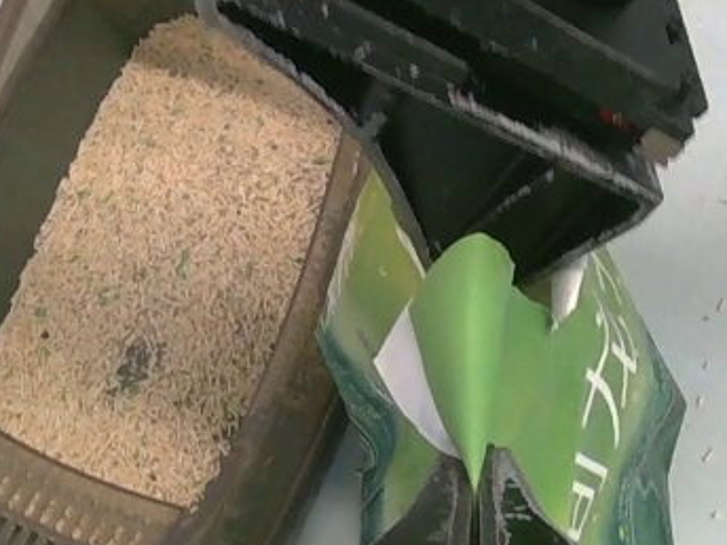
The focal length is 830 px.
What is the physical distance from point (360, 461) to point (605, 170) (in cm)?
29.8

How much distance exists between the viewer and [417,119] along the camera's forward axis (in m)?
0.18

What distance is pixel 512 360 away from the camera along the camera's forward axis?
0.536ft

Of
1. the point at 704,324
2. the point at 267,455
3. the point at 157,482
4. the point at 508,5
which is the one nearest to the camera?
the point at 508,5

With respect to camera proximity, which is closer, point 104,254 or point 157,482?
point 157,482

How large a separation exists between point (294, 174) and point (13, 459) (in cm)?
21.2

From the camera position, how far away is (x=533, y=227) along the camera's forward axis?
0.659 ft

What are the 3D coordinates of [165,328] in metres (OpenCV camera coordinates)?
(-0.112, 0.033, 0.495)

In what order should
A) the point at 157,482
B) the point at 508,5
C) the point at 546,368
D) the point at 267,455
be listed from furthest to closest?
1. the point at 157,482
2. the point at 267,455
3. the point at 546,368
4. the point at 508,5

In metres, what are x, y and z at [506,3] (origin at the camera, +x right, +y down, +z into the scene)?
(0.025, -0.046, 0.145)

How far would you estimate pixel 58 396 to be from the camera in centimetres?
50.3

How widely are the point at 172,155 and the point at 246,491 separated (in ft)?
0.79

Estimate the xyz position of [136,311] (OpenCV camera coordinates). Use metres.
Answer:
(-0.131, 0.024, 0.505)

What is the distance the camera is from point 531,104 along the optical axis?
16.7 centimetres

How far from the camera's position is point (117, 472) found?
474mm

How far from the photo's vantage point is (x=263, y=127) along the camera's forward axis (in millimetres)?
513

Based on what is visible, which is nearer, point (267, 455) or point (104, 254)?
point (267, 455)

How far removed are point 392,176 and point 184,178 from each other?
350 mm

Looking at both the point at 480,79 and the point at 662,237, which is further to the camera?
the point at 662,237

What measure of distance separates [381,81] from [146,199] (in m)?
0.38

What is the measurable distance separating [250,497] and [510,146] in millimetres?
233

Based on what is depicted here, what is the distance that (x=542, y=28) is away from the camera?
0.486 ft

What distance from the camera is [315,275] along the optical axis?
37.1 cm
